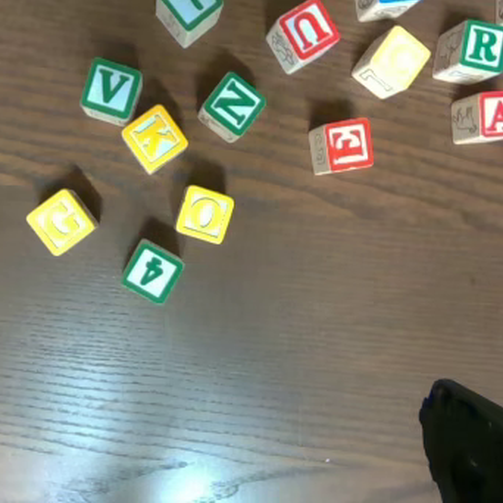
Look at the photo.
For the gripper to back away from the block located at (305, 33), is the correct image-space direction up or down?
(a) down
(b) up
a
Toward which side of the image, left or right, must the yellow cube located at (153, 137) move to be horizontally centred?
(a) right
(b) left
a
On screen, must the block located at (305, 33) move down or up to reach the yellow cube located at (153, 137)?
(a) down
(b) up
a
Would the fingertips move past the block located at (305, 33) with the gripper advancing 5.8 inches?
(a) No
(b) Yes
a
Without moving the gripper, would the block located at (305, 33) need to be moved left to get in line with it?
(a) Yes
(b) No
a
